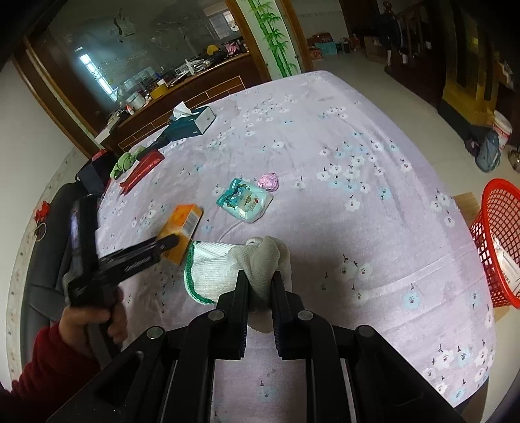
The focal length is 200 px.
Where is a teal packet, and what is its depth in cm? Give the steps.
Pixel: (246, 201)
Endpoints: (234, 216), (254, 184)
Span in pixels = √((254 - 234)² + (216 - 184)²) = 38 px
Real span ≈ 5.4 cm
Distance = focal length · real span / span in pixels = 200 · 5.4 / 38 = 28.4 cm
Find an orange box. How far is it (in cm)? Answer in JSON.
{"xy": [185, 218], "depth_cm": 30.1}
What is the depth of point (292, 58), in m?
0.867
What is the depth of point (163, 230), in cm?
30.0
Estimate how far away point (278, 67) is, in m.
0.925
